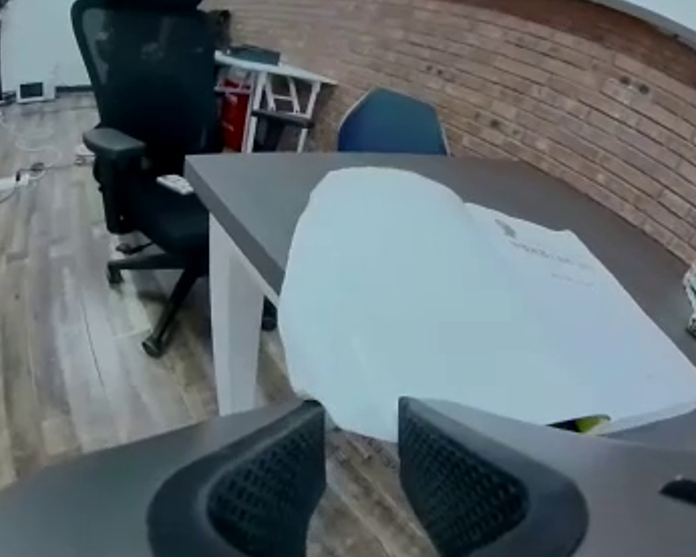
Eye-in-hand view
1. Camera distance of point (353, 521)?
707 mm.
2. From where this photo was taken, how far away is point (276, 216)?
231 mm.
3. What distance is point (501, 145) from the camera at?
1178 mm.
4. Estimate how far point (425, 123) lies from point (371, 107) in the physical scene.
242 mm.
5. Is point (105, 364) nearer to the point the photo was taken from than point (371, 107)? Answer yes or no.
Yes.
